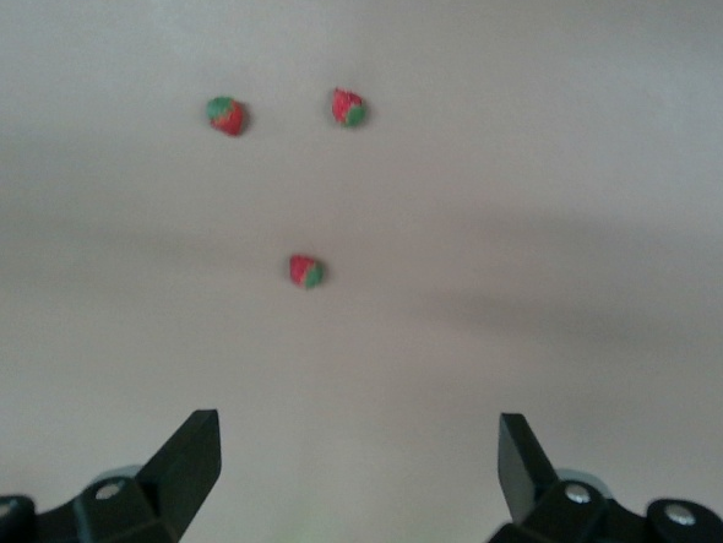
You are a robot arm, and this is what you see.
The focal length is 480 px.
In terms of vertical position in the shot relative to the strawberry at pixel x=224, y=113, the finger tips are further down.
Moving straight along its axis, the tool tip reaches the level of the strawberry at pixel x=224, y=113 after 11.5 in.
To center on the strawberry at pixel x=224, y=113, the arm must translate left.
